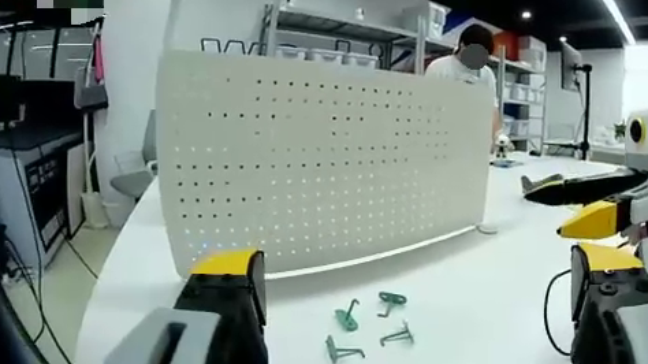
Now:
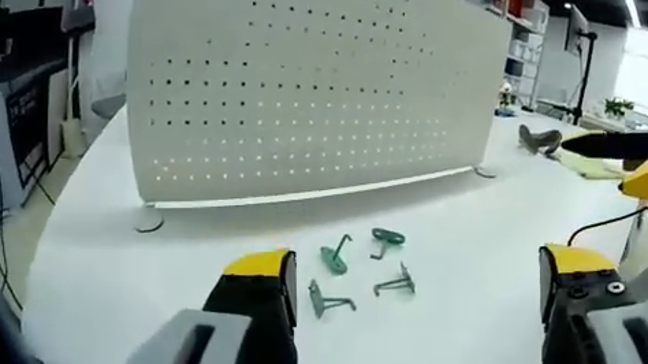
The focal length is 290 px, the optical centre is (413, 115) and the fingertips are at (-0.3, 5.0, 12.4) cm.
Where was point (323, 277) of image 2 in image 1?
[337, 332]
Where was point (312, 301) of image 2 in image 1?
[329, 352]
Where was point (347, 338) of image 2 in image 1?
out of view
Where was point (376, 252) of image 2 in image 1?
[382, 311]
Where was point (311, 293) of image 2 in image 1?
[327, 346]
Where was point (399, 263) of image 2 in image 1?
[402, 319]
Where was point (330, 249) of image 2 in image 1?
[343, 311]
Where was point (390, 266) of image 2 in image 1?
[394, 322]
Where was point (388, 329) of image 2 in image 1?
out of view
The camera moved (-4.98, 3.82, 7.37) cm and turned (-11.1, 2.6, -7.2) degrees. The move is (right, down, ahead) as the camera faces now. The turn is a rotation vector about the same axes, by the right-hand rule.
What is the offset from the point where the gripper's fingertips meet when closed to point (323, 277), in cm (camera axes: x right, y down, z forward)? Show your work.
In image 1: (337, 332)
Lens distortion: too large to triangulate
Depth by eye ≈ 27.6 cm
Right of the camera ≈ -10.1 cm
Down from the camera ≈ 18.0 cm
Offset = (right, down, depth) - fingertips = (-10.1, 18.0, 27.6) - (-0.3, 5.0, 12.4) = (-9.8, 13.0, 15.2) cm
Between the fingers? no
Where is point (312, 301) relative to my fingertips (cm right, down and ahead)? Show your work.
In image 1: (329, 352)
Lens distortion: too large to triangulate
Depth by eye ≈ 23.0 cm
Right of the camera ≈ -9.9 cm
Down from the camera ≈ 18.3 cm
Offset = (right, down, depth) - fingertips = (-9.9, 18.3, 23.0) - (-0.3, 5.0, 12.4) = (-9.6, 13.3, 10.6) cm
Between the fingers? no
